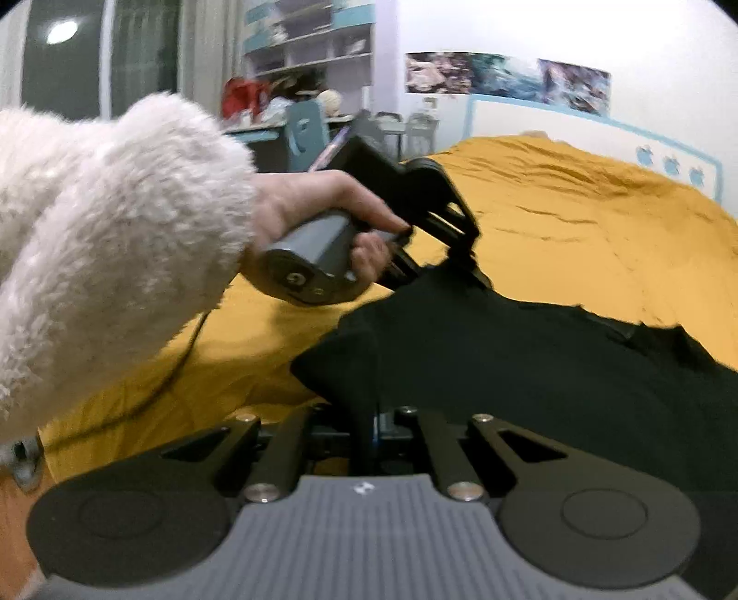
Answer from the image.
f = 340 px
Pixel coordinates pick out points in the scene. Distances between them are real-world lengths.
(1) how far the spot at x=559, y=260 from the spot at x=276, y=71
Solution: 291.2 cm
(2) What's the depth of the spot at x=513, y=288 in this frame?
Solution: 43.2 cm
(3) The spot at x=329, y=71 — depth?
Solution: 222.9 cm
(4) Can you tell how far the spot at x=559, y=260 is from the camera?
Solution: 53.7 cm
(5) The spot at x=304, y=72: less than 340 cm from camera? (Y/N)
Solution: Y
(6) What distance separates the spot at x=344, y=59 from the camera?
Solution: 199.9 cm
